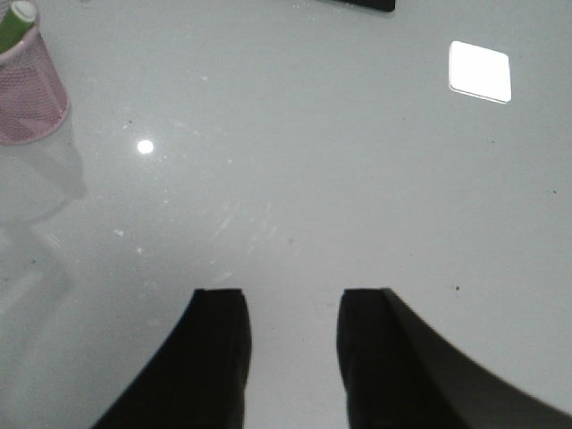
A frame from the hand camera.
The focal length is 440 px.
Question: whats closer to the camera the point at (475, 124) or the point at (229, 404)
Tell me briefly.
Answer: Looks like the point at (229, 404).

Question: The point at (264, 405) further away than the point at (154, 130)?
Answer: no

Question: How far does the camera sit from the point at (187, 300)? Report lengths in centimetres. Tell me briefly.
Answer: About 34.3 centimetres from the camera.

Question: From where this photo was taken, how far away is the point at (443, 296)? Report lengths in centimetres. Tell me briefly.
Answer: Around 38.0 centimetres.

Question: depth from camera for the point at (459, 257)
Report lengths in centimetres. Answer in a sentence.
Answer: It's about 39.8 centimetres away.

